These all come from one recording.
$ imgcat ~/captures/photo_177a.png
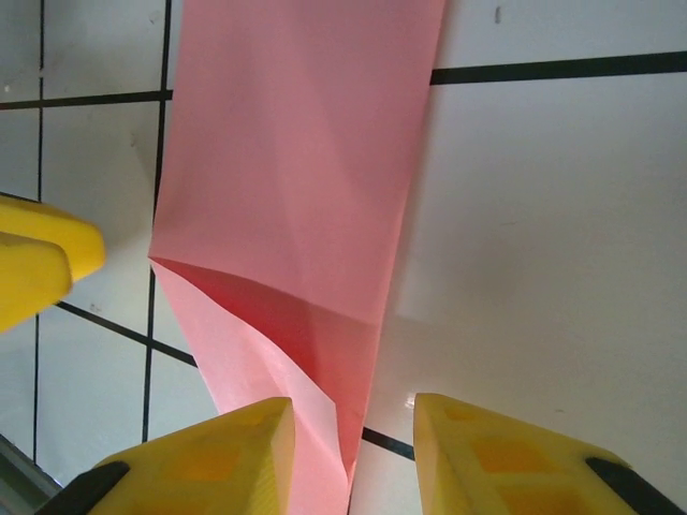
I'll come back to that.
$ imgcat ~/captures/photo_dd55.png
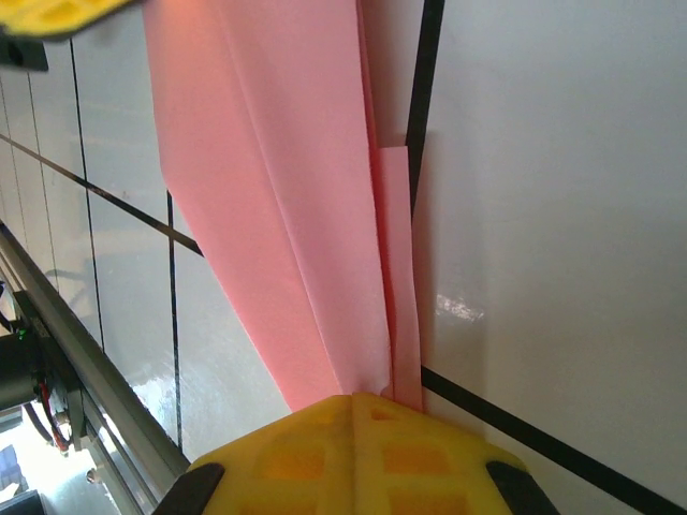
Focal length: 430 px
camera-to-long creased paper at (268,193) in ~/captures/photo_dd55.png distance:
4.0 in
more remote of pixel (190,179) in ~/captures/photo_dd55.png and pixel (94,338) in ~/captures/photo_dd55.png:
pixel (94,338) in ~/captures/photo_dd55.png
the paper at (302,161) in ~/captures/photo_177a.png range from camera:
5.2 in
